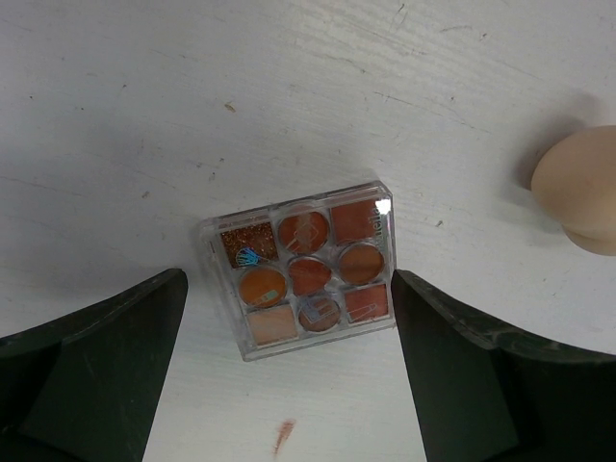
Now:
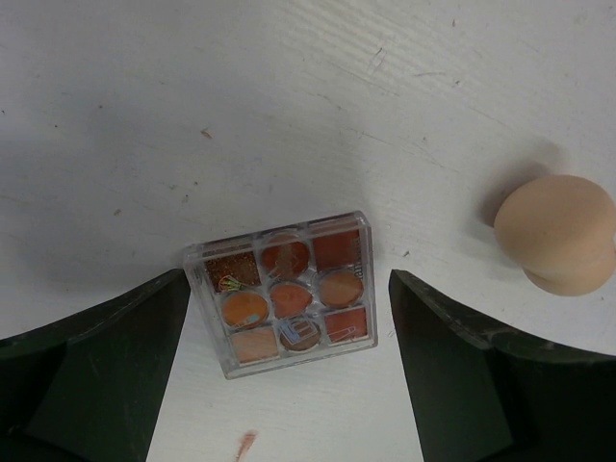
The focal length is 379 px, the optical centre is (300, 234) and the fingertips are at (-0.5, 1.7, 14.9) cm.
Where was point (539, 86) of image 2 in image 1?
[572, 32]
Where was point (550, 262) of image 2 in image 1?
[594, 217]
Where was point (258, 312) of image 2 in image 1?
[276, 288]
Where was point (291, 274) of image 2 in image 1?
[309, 247]
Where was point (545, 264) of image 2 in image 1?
[589, 220]
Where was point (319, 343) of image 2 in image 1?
[338, 322]
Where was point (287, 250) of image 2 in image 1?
[306, 221]
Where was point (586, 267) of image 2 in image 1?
out of view
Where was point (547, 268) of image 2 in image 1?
[591, 224]
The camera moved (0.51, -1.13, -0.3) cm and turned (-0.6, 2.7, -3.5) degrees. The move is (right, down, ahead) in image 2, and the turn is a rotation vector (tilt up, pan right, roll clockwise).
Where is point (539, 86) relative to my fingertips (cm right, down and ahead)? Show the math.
In image 1: (572, 32)
Lens distortion: small
Without the rotation = (572, 32) rotated by (0.6, -2.7, 3.5) degrees = (559, 50)
Parallax in y = 50 - 86 = -36 px
Pixels from centre = 50 - 234 = -184 px
Depth = (focal length * move down - pixels from centre * move ahead) / parallax = (379 * (-1.13) - (-184) * (-0.3)) / (-36) = (-428.27 - 55.2) / (-36) = -483.47 / (-36) = 13.4 cm
Right of the camera ≈ 8.6 cm
Down from the camera ≈ -5.3 cm
From the fingertips = (right, down, depth) - fingertips = (8.6, -5.3, 13.4) - (-0.5, 1.7, 14.9) = (9.1, -7.0, -1.5) cm
Would closing now pinch that exact spot? no
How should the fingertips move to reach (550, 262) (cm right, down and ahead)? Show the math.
In image 1: (594, 217)
Lens distortion: small
Without the rotation = (594, 217) rotated by (0.6, -2.7, 3.5) degrees = (567, 231)
Parallax in y = 231 - 262 = -31 px
Pixels from centre = 231 - 234 = -3 px
Depth = (focal length * move down - pixels from centre * move ahead) / parallax = (379 * (-1.13) - (-3) * (-0.3)) / (-31) = (-428.27 - 0.9) / (-31) = -429.17 / (-31) = 13.8 cm
Right of the camera = (x - centre x) * depth / focal length = (550 - 300) * 13.8 / 379 = 9.1 cm
Down from the camera = (y - centre y) * depth / focal length = (262 - 234) * 13.8 / 379 = 1.0 cm
From the fingertips = (right, down, depth) - fingertips = (9.1, 1.0, 13.8) - (-0.5, 1.7, 14.9) = (9.6, -0.7, -1.1) cm
Would closing now pinch that exact spot? no
